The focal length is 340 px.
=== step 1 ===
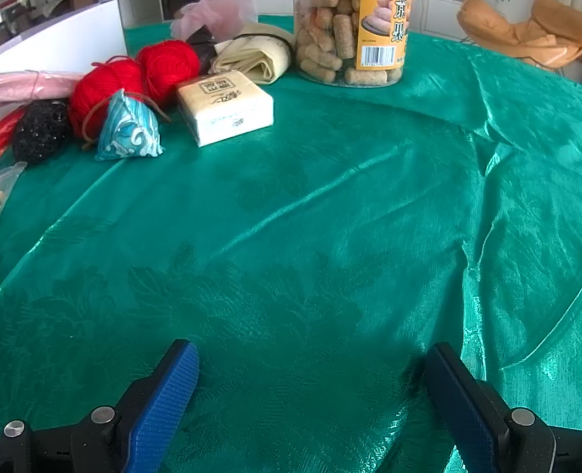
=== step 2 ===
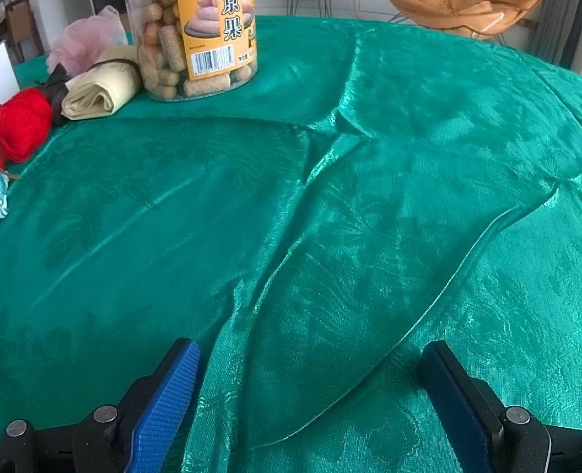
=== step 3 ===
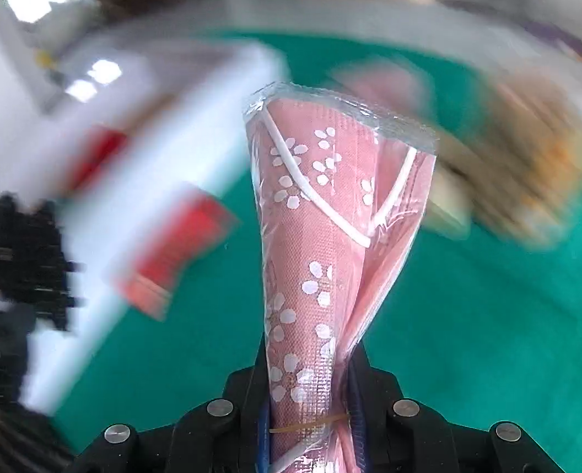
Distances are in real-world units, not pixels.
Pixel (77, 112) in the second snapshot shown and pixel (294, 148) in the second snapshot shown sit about 20.1 cm from each other.
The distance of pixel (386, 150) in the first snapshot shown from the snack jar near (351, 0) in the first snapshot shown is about 13.6 cm.
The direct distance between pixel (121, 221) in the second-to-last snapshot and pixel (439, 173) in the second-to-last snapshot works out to 17.4 cm.
